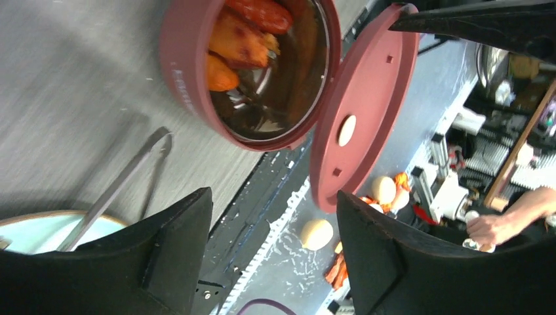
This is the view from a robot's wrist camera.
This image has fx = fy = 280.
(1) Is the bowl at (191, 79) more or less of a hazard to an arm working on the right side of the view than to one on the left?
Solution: less
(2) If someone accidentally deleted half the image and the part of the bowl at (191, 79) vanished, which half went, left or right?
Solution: left
